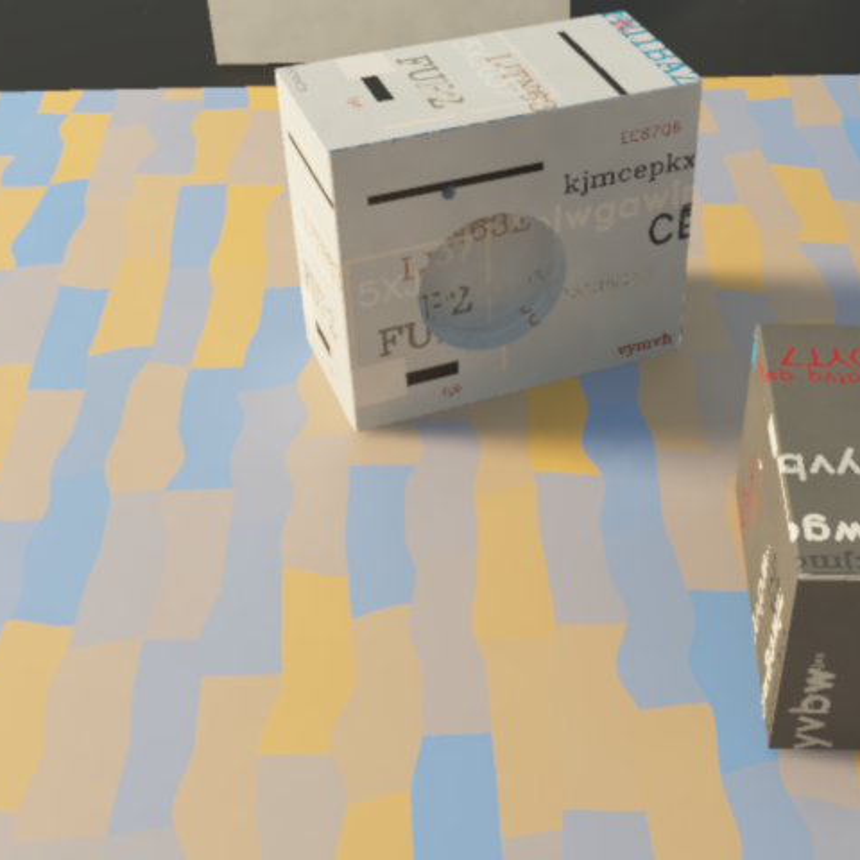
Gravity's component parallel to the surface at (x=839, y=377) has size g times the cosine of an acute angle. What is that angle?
90°
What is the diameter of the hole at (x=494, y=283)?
4.5cm
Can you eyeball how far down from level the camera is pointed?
39°
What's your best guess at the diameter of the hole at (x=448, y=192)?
0.4cm
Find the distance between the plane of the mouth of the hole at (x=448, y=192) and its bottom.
0.5cm
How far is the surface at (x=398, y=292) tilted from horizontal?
90°
